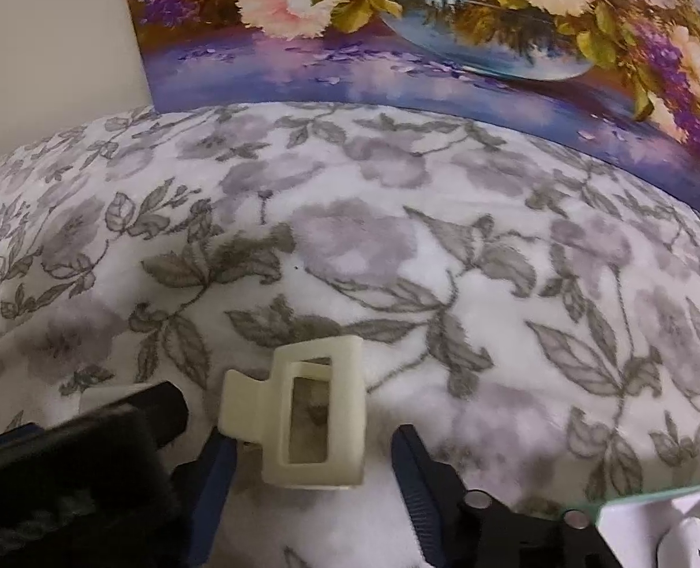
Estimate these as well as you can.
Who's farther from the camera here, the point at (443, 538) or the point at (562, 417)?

The point at (562, 417) is farther.

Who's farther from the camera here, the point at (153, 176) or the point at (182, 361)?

The point at (153, 176) is farther.

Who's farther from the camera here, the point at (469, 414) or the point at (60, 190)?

The point at (60, 190) is farther.

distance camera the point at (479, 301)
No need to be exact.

The depth is 6 inches.

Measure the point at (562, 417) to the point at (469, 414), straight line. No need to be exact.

Roughly 2 inches.

